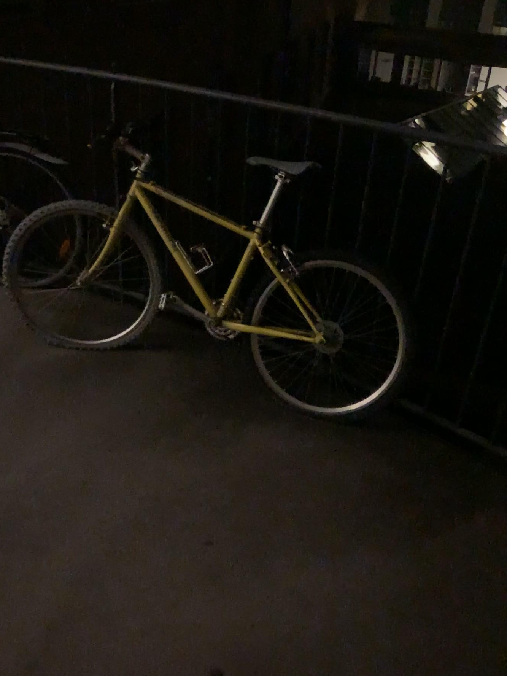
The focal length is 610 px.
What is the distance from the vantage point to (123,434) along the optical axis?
2135 millimetres

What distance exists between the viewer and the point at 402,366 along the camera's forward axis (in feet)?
7.10

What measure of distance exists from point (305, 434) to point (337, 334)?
0.39 m

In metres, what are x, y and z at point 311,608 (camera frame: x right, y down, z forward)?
(0.15, 0.70, 1.59)

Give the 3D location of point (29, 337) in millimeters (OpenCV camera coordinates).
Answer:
(-964, -1, 2632)

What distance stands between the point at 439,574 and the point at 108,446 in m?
1.11

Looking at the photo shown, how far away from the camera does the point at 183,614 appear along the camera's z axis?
157 centimetres

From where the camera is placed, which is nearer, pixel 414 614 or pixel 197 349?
pixel 414 614

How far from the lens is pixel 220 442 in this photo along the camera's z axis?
83.7 inches

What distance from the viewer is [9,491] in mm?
1889

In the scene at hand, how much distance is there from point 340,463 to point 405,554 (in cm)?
39

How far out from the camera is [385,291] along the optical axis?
6.96 feet

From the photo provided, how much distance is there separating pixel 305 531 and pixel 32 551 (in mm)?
772

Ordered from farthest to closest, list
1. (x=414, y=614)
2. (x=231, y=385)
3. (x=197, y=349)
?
(x=197, y=349) > (x=231, y=385) > (x=414, y=614)

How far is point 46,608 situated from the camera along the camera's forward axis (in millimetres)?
1567

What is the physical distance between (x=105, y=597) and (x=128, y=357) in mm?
1108

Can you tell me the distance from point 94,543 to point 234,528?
40cm

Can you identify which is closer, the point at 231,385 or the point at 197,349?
the point at 231,385

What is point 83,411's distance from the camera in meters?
2.23

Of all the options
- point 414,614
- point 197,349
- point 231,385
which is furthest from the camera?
point 197,349

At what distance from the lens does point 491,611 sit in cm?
162

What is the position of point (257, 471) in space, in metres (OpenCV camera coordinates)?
(0.01, 0.44, 2.01)
